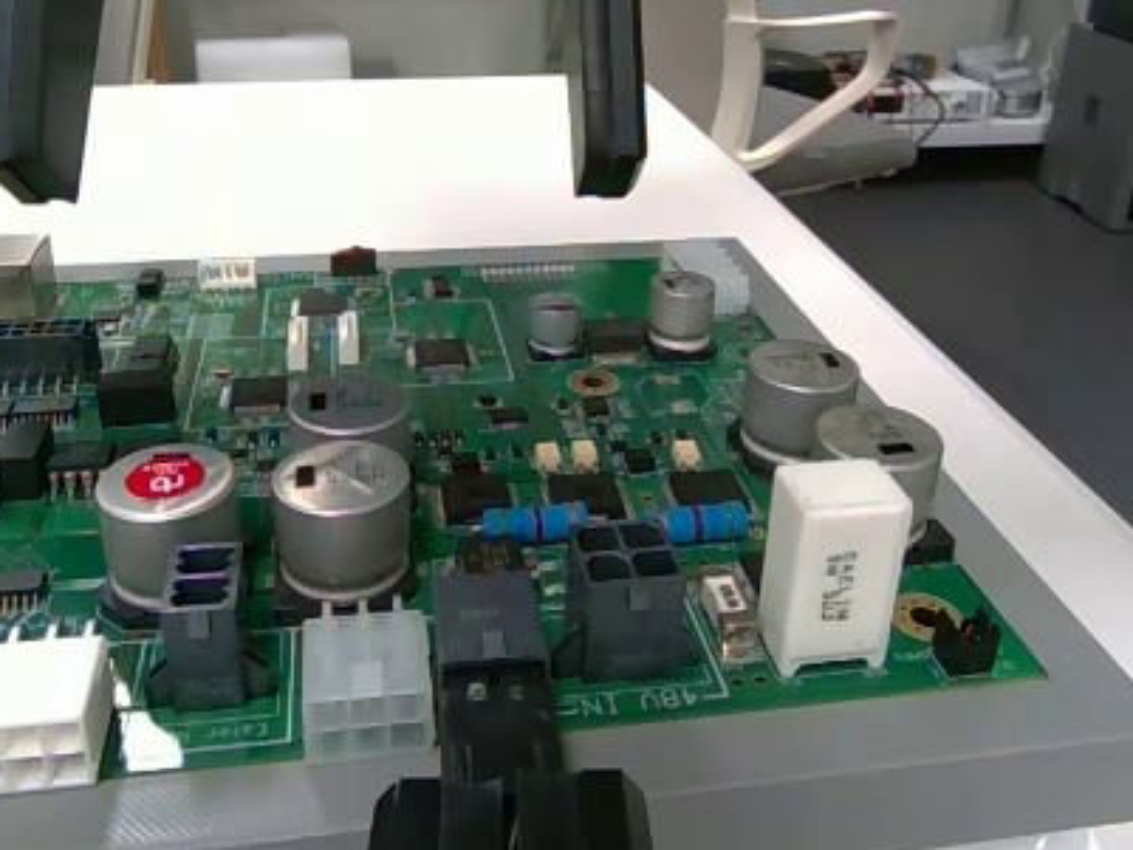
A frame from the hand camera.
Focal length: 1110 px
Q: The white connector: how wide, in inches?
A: approx. 0.6 inches
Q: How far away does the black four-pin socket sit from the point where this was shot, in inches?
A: approx. 5.1 inches
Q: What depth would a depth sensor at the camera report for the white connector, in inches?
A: approx. 4.7 inches
